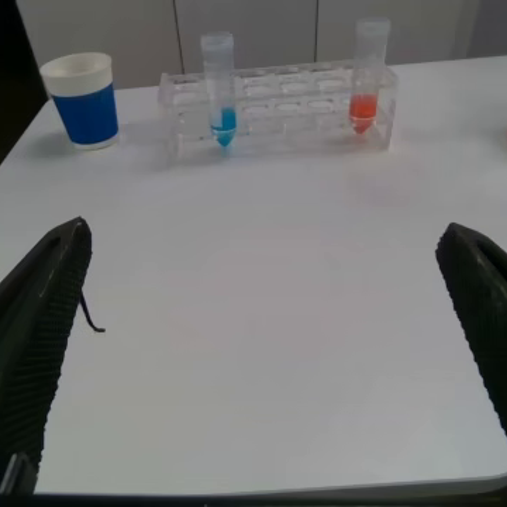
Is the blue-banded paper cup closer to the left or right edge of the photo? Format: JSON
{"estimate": "left"}
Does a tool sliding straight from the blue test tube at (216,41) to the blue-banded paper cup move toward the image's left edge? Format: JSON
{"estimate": "yes"}
